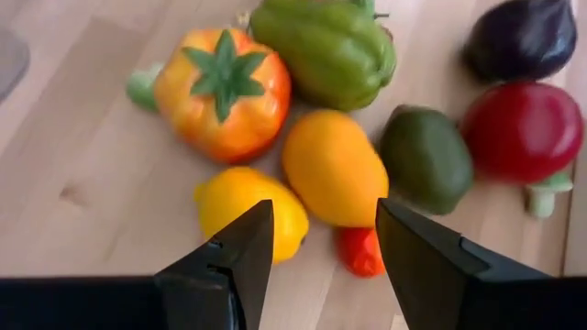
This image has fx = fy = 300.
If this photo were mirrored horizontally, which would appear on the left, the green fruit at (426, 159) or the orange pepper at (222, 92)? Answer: the green fruit
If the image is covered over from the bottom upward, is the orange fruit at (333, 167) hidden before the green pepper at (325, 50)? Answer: yes
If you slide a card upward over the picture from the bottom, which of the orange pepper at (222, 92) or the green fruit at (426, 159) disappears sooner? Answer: the green fruit
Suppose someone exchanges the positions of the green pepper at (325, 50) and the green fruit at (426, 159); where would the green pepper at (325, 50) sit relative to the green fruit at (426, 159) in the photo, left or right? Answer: right
